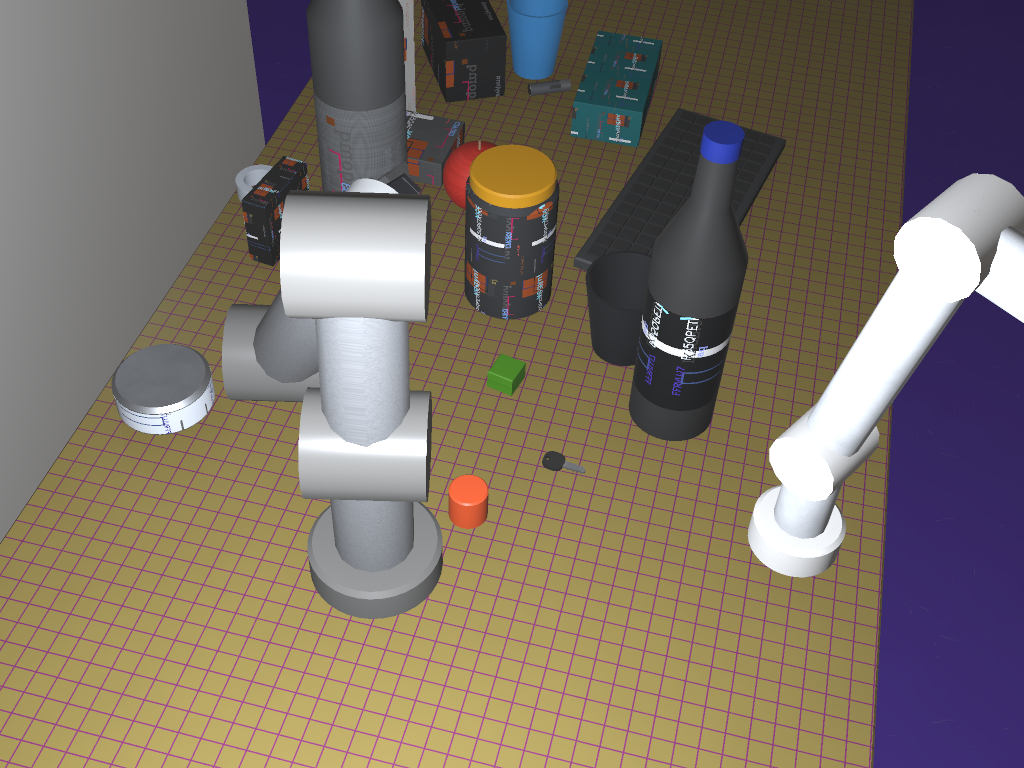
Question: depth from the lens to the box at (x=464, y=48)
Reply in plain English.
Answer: The range from the camera to the box at (x=464, y=48) is 4.6 feet.

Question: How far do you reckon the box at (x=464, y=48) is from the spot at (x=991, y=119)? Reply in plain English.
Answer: The box at (x=464, y=48) and the spot at (x=991, y=119) sit about 5.1 feet from each other.

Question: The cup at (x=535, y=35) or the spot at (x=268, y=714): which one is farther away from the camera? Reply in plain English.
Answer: In terms of distance to the camera, between the cup at (x=535, y=35) and the spot at (x=268, y=714) the larger belongs to the cup at (x=535, y=35).

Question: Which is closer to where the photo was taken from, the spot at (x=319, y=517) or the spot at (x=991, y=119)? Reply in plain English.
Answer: Checking the spot at (x=319, y=517) against the spot at (x=991, y=119), the one with less depth is the spot at (x=319, y=517).

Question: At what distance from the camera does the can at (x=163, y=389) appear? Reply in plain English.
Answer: The distance between the lens and the can at (x=163, y=389) is 3.5 feet.

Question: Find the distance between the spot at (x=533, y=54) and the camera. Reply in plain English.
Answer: From the viewpoint of this photo, the spot at (x=533, y=54) is 4.8 feet away.

